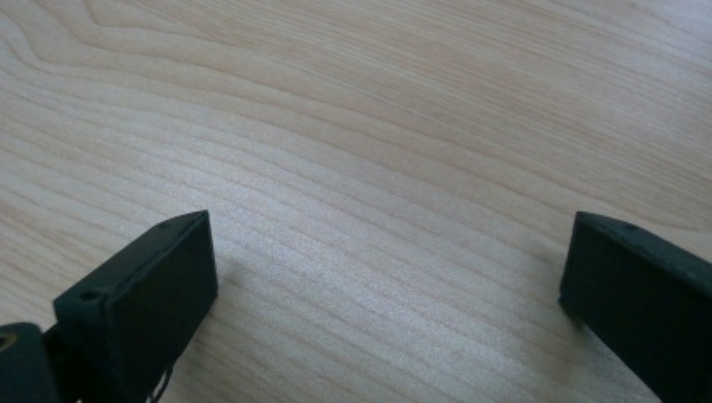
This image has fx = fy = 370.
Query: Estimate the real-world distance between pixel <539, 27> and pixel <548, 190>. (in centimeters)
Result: 7.4
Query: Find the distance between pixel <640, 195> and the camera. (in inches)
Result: 4.3
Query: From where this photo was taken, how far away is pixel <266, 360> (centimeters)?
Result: 9.0
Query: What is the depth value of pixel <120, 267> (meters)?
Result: 0.061
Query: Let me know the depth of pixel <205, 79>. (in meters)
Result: 0.132
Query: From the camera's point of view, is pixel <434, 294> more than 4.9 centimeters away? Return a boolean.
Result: true
